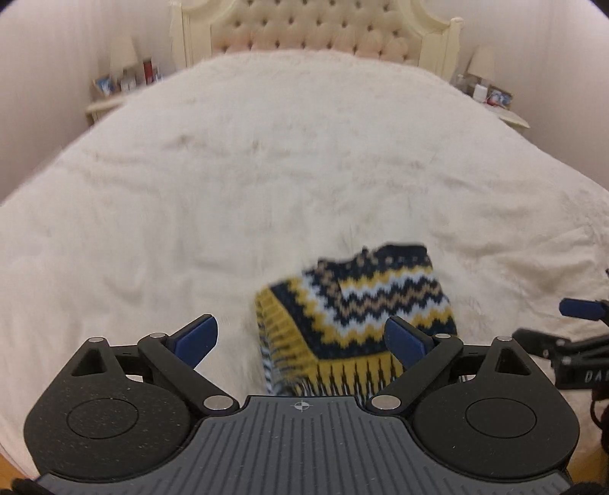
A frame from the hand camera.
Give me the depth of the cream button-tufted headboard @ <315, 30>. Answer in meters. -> It's about 1.084 meters away.
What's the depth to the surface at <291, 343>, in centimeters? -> 26.2 centimeters or so.
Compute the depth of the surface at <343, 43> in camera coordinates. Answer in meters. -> 1.121 meters, roughly.
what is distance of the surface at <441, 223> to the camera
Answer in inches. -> Maybe 16.7 inches.
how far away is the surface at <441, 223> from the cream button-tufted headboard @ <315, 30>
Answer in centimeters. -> Close to 128.9 centimeters.
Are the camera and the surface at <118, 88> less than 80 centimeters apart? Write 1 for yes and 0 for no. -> 0
